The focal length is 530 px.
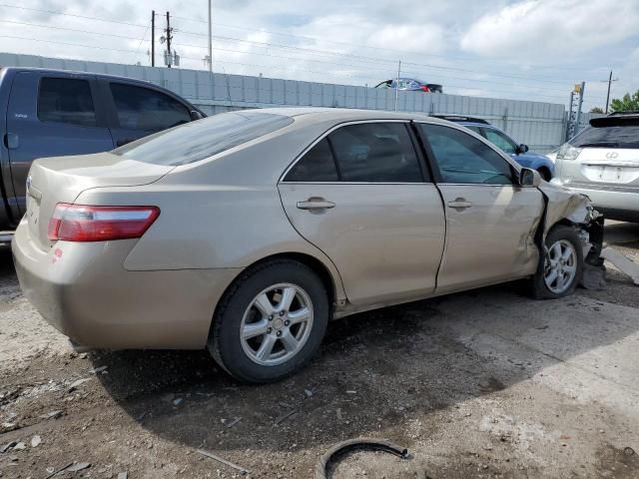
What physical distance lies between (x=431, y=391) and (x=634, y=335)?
6.27ft

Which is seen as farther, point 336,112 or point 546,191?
point 546,191

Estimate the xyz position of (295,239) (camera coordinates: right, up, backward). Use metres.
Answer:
(-0.13, 0.00, -2.86)

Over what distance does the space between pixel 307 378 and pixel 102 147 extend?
11.2 ft

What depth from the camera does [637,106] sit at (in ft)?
150

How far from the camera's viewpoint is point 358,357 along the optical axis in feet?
11.2

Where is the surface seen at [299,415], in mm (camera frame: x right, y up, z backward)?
(-106, -914, -2732)

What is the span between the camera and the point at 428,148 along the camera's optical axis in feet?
12.0

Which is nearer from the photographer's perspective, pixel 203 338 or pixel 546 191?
pixel 203 338

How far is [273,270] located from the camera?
2.84 meters

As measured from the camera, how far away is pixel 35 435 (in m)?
2.54

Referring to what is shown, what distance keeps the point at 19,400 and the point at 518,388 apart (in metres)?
2.78

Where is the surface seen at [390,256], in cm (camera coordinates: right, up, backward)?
(45, -11, -334)

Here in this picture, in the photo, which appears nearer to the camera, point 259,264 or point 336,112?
point 259,264

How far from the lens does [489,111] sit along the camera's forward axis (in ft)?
68.4

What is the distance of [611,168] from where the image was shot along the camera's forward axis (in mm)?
6609

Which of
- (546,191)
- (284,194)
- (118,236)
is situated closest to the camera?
(118,236)

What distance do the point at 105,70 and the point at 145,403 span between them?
1242cm

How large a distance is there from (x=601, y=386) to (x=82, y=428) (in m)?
2.89

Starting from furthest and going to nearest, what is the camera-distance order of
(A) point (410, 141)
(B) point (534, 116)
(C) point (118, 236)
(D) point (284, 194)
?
(B) point (534, 116) > (A) point (410, 141) > (D) point (284, 194) > (C) point (118, 236)

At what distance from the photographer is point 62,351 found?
3389 millimetres

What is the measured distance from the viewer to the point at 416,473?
7.64 ft

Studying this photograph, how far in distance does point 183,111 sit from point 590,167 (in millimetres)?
5192
